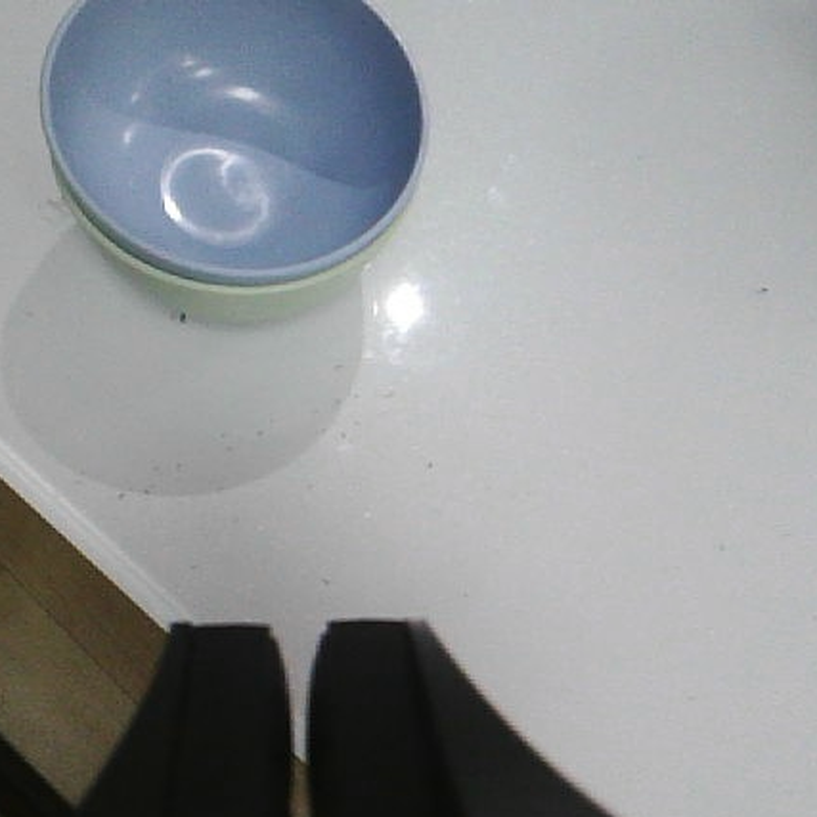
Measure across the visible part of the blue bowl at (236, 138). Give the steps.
Real span ≈ 13.1 cm
Edges: (48, 143), (421, 143)
Span in the image = 421 - 48 = 373 px
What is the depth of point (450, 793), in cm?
8.1
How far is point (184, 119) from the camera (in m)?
0.39
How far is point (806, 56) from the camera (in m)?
0.46
